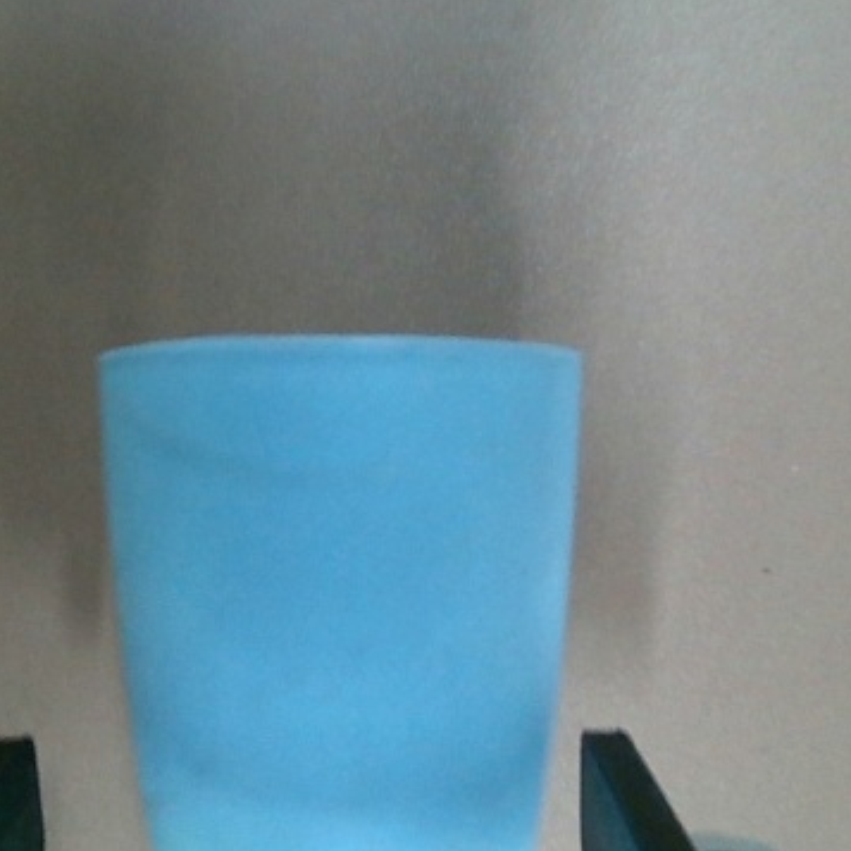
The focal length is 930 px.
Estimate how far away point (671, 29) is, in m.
0.20
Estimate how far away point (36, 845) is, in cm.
14.8
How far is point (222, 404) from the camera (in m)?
0.14
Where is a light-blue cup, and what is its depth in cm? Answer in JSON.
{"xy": [344, 508], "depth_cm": 14.0}
